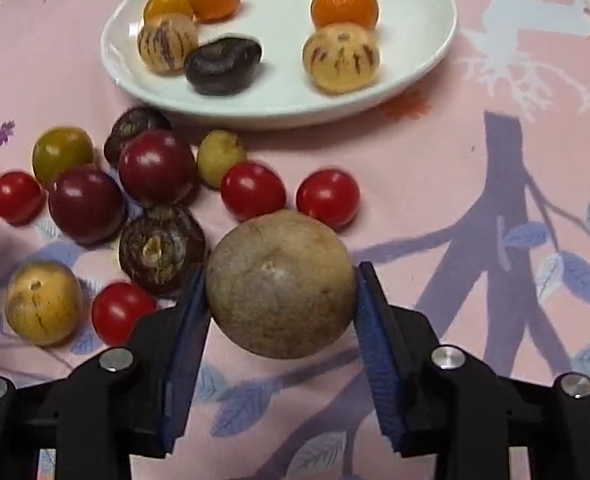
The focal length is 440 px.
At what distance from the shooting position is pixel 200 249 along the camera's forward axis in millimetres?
191

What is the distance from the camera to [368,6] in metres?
0.25

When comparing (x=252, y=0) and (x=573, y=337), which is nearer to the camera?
(x=573, y=337)

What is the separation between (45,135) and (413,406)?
23.7cm

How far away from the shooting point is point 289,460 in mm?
155

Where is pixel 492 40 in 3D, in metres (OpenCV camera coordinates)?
(0.150, -0.143, 0.281)

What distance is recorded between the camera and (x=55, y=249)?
0.22 meters

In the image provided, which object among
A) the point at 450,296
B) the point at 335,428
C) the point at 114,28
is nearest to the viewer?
the point at 335,428

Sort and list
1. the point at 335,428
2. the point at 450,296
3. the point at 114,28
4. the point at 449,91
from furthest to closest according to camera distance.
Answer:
the point at 114,28, the point at 449,91, the point at 450,296, the point at 335,428

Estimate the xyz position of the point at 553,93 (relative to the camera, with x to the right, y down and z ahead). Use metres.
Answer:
(0.173, -0.090, 0.244)

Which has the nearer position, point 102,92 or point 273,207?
point 273,207

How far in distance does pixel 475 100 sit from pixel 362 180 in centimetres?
9.8

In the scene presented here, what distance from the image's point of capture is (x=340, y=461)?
0.15 m

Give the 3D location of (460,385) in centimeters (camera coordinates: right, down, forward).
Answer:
(2.9, 2.7, 7.3)

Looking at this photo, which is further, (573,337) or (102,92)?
(102,92)

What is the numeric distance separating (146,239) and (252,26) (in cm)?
20.1

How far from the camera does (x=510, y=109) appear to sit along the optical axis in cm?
24.2

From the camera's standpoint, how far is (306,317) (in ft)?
0.34

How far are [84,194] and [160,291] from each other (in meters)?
0.06

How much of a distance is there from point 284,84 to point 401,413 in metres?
0.23

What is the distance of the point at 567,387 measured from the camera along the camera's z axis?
6.8 cm

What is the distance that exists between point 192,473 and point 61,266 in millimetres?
109

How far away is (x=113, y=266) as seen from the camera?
210mm
